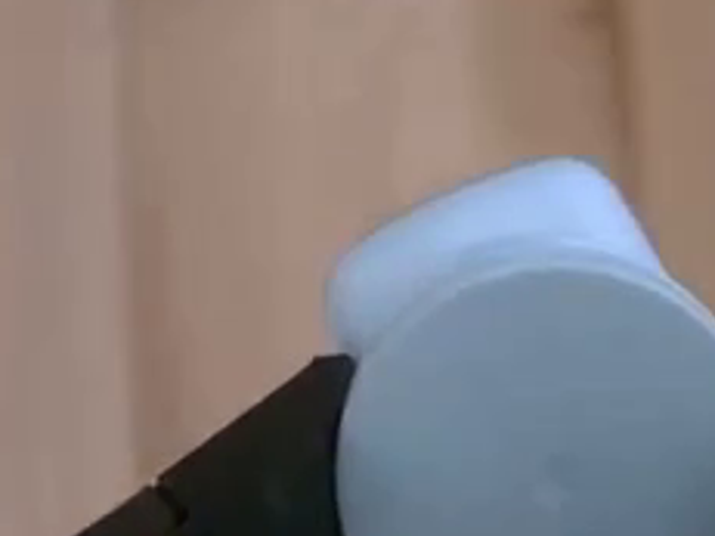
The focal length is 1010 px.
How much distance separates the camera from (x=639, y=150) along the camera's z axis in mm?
257

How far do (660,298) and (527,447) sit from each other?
0.02 metres

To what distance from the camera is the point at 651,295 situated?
87 millimetres

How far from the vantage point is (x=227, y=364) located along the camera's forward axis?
0.890ft

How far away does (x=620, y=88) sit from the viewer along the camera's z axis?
0.850 feet

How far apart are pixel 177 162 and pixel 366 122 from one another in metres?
0.05

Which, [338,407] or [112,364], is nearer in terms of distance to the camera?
[338,407]

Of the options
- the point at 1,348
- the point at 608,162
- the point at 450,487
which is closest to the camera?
the point at 450,487

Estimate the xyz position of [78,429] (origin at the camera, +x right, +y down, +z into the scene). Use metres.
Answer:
(-0.073, 0.042, 0.276)

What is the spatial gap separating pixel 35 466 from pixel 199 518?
22.2 cm

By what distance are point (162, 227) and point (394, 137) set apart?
0.07 m

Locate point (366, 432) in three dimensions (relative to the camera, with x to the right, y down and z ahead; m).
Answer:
(0.001, 0.014, 0.091)

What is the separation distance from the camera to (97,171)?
0.28 metres

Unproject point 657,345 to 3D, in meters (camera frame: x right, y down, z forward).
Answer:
(0.027, 0.007, 0.087)

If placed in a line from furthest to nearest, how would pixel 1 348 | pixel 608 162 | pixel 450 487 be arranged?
pixel 1 348, pixel 608 162, pixel 450 487

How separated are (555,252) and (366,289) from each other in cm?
2.7

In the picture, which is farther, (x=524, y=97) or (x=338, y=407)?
(x=524, y=97)

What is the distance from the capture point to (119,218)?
279mm

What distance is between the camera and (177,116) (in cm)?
27.8

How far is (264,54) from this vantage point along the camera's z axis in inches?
10.83

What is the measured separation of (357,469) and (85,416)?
0.20 m

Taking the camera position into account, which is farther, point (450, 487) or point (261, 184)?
point (261, 184)

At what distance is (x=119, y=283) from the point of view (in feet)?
0.91
